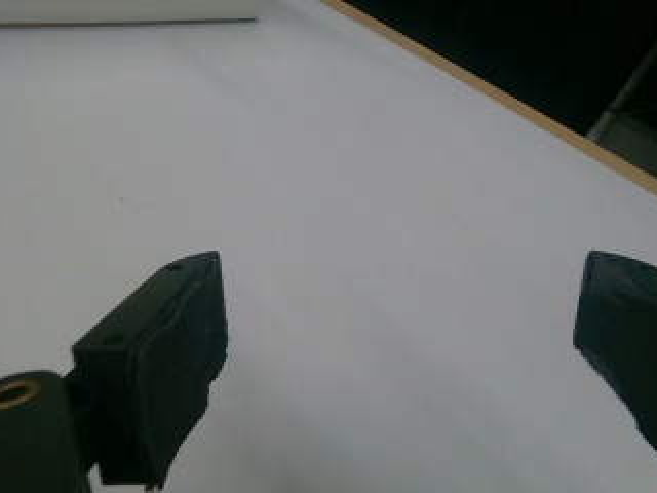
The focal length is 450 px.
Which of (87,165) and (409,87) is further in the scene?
(409,87)

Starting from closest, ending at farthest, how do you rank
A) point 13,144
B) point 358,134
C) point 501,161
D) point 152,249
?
point 152,249 → point 13,144 → point 358,134 → point 501,161

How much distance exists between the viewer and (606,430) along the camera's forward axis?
0.570 feet

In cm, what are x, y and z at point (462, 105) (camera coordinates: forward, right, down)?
(38.2, 11.8, -12.3)

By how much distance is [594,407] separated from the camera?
18.1 cm

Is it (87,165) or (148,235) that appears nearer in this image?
(148,235)

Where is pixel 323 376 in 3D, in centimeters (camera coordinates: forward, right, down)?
(16.5, -0.2, 4.8)

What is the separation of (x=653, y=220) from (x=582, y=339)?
11.62 inches

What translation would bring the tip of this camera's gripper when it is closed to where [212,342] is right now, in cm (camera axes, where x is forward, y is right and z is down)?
(-2.2, -4.0, 1.2)

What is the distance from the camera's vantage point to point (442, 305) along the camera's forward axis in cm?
20.4

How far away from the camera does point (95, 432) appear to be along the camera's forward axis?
0.066 m

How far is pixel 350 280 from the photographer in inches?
7.97

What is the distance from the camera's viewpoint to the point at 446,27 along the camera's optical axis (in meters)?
1.425

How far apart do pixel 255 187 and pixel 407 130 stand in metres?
0.141

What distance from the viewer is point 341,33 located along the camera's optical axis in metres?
0.435

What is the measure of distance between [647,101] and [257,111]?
5.353 ft

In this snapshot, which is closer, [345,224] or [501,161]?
[345,224]

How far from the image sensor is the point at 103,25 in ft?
1.061

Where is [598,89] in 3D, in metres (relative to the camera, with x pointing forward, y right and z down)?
(1.481, 0.940, -0.547)

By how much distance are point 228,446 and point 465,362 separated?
9.9cm

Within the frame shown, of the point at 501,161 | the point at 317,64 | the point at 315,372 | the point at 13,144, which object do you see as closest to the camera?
the point at 315,372

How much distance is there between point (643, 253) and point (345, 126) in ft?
0.705

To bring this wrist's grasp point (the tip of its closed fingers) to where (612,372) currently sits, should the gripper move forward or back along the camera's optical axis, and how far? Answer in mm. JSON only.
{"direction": "back", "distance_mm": 30}

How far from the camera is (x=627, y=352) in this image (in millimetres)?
77

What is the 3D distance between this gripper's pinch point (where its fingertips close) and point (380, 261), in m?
0.104

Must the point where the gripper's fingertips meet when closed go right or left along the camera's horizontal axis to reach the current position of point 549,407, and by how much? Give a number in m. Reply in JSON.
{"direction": "right", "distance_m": 0.074}

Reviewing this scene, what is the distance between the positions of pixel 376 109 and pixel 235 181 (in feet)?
0.486
